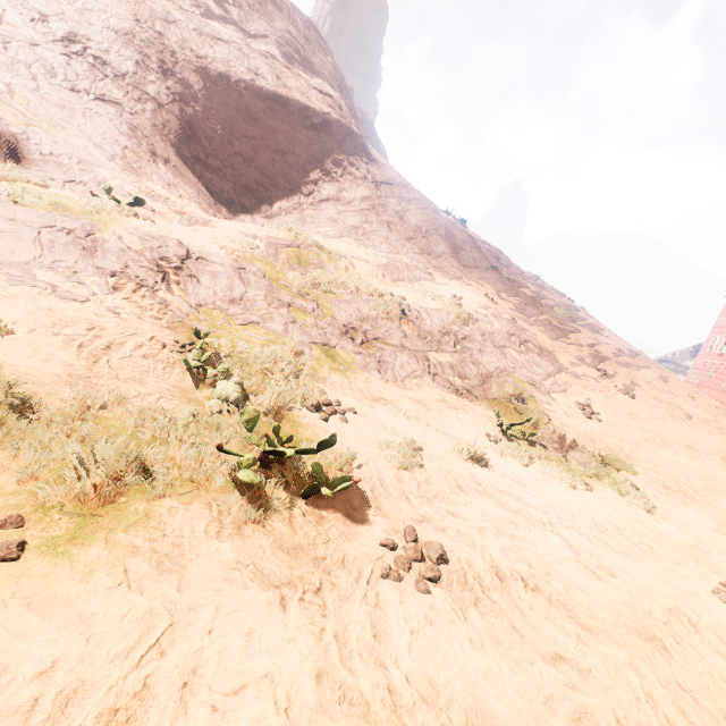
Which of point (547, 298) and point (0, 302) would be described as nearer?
point (0, 302)

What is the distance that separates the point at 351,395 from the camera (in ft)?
20.7

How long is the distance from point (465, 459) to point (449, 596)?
2.87 metres

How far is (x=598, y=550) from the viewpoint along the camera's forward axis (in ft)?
13.6

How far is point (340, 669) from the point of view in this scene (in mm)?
1993

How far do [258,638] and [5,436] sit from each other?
2523 mm

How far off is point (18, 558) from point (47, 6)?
53.5 feet

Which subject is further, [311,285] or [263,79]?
[263,79]

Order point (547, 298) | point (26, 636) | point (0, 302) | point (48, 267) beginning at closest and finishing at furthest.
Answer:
1. point (26, 636)
2. point (0, 302)
3. point (48, 267)
4. point (547, 298)

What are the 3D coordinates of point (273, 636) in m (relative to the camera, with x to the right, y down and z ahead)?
(-0.50, 1.55, 2.05)

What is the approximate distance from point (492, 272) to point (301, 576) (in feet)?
54.4

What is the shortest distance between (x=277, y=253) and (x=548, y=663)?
8.73 meters

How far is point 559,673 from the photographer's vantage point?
2.43 metres

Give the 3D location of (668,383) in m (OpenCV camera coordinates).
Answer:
(11.09, 0.76, 13.16)

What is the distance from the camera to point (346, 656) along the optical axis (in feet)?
6.86

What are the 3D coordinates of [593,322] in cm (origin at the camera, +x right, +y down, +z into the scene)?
(1039, -181, 1634)

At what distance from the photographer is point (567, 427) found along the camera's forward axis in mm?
8836

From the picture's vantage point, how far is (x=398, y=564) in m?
2.89

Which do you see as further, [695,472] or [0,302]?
[695,472]

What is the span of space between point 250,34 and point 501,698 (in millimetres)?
33064

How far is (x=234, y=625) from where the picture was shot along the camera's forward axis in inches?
80.7

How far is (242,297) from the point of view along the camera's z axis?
272 inches

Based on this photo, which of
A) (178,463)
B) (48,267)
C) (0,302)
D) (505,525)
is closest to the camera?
(178,463)
